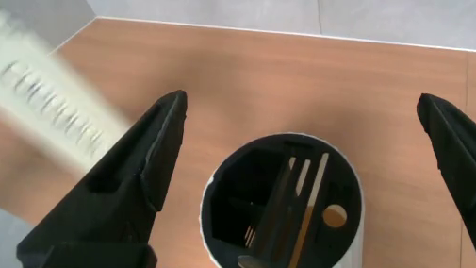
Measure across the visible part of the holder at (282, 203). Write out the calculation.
Actual size ≈ 14.3 cm
Opposite edges: (202, 203), (362, 203)
Size in the image = 362 - 202 = 160 px
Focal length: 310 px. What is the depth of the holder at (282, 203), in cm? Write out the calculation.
Distance = focal length × actual size / size in the image = 310 × 14.3 / 160 = 27.7 cm
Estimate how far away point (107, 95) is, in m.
0.77
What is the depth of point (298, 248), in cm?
24.6
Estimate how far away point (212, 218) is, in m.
0.28
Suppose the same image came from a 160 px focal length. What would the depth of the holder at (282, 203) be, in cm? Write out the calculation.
Distance = focal length × actual size / size in the image = 160 × 14.3 / 160 = 14.3 cm
